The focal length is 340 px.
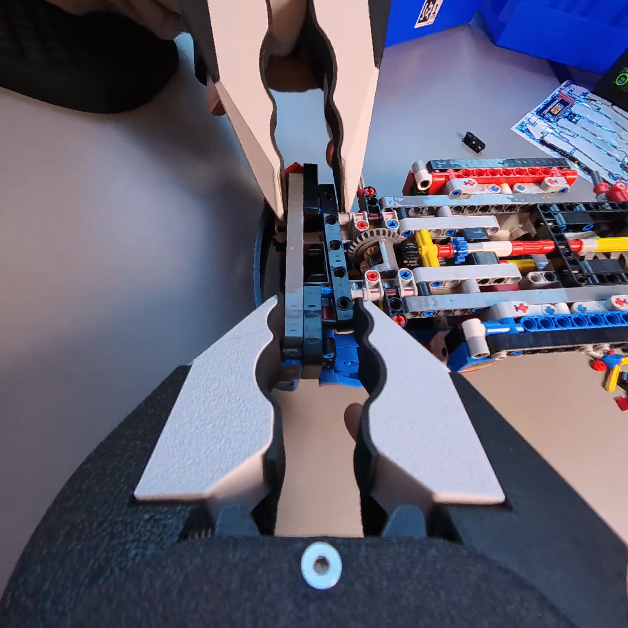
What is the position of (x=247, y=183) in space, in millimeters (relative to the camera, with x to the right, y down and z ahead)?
(-49, -96, 256)

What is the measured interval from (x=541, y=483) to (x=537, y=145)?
41.8cm

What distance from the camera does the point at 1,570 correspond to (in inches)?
5.04

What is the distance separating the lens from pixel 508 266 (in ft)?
0.545

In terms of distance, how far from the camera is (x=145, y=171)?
0.797 ft

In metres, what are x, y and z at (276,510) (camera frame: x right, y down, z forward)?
(-0.017, 0.093, 0.153)

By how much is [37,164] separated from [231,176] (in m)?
0.122

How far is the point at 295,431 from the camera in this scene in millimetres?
173

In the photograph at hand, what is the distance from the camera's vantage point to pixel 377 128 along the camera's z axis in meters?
0.322

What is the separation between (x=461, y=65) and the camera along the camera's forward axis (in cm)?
42.2

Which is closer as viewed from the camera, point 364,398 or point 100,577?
point 100,577

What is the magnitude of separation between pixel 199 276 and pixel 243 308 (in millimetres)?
34

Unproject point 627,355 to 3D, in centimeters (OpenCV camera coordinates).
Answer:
(22.9, 3.1, 23.7)

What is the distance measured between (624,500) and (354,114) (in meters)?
0.261

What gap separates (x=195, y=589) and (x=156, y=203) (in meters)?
0.234

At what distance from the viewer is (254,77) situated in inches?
6.15

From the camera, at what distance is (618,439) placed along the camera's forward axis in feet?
0.668

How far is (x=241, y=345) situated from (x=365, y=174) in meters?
0.232

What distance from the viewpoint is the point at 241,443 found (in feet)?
0.234
